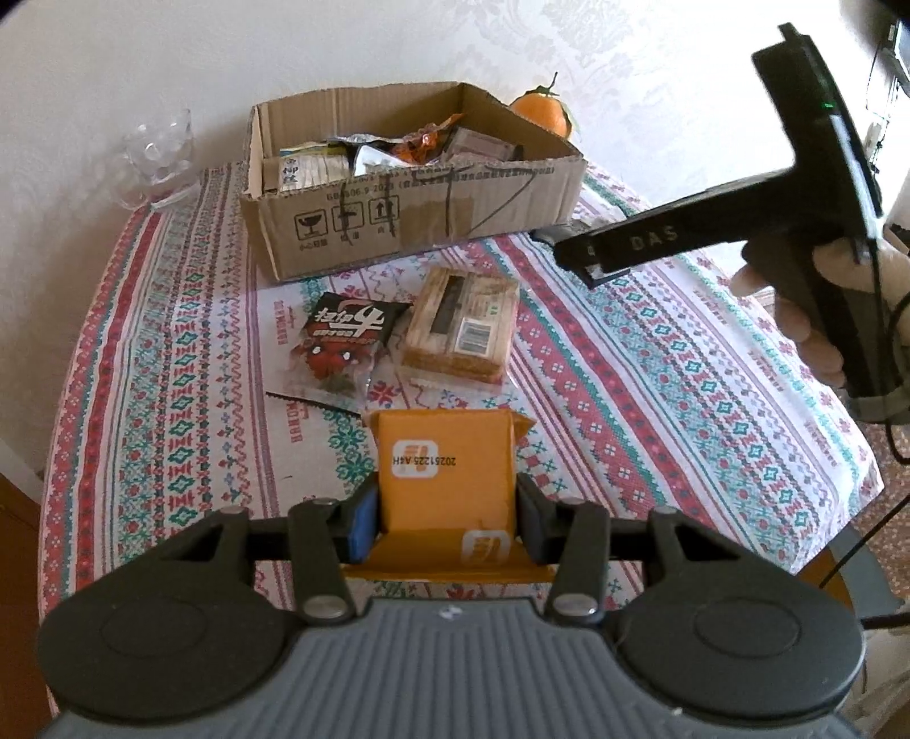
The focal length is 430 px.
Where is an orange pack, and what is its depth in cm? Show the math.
Location: (447, 465)
Edges: (449, 581), (452, 410)
Size in pixels = sqrt((452 - 449)**2 + (581 - 410)**2) = 171 px
Physical size ~ 5.6 cm
Distance from the camera = focal length * physical size / size in pixels = 430 * 5.6 / 171 = 14.1 cm
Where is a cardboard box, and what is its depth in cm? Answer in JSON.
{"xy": [364, 219], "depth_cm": 25.8}
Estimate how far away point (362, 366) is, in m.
0.21
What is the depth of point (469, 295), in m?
0.25
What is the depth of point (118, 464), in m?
0.18
